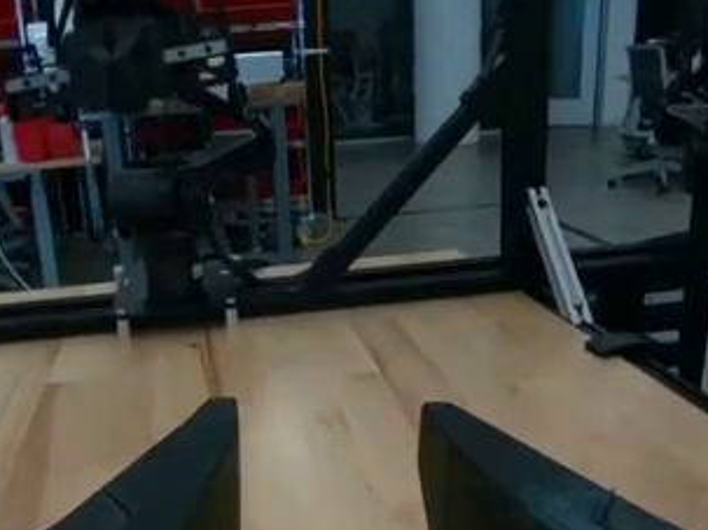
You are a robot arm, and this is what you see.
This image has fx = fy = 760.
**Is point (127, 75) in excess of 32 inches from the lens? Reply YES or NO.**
NO.

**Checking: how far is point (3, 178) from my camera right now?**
Approximately 108.3 inches.

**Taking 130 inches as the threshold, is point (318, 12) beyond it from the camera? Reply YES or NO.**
YES.

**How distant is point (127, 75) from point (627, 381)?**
Approximately 17.1 inches.

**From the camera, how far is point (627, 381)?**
Approximately 23.3 inches.

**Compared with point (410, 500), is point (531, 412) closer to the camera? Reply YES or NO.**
NO.

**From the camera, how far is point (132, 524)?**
Approximately 2.5 inches.

